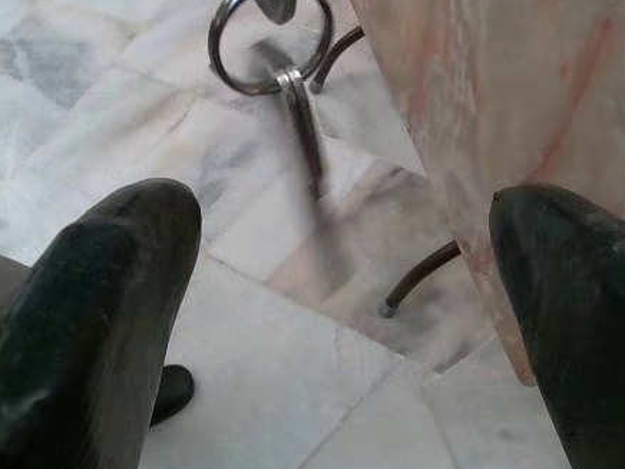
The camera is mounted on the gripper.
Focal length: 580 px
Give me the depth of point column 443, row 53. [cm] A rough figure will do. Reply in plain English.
The depth of point column 443, row 53 is 64 cm.
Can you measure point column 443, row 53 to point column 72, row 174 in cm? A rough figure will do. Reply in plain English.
As the crow flies, point column 443, row 53 to point column 72, row 174 is 71 cm.
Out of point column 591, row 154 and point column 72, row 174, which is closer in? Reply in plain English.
Measured from the camera, the closer of point column 591, row 154 and point column 72, row 174 is point column 591, row 154.
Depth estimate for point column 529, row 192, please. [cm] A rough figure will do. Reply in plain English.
The distance between the lens and point column 529, row 192 is 9 cm.
